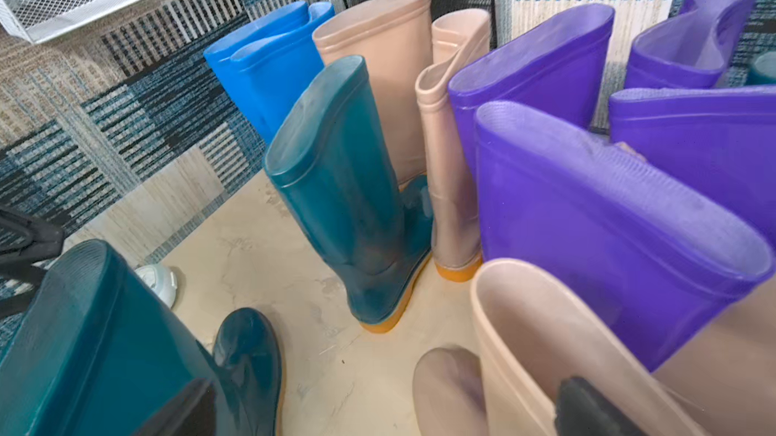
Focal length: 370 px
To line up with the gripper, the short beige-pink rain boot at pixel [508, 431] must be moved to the left in this image.
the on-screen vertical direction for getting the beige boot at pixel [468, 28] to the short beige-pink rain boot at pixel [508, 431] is down
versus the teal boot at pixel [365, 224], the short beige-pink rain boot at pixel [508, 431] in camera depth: closer
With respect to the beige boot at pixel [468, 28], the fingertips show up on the left side of the frame.
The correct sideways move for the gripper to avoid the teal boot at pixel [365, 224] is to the right.
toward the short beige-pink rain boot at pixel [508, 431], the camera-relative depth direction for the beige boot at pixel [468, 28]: closer
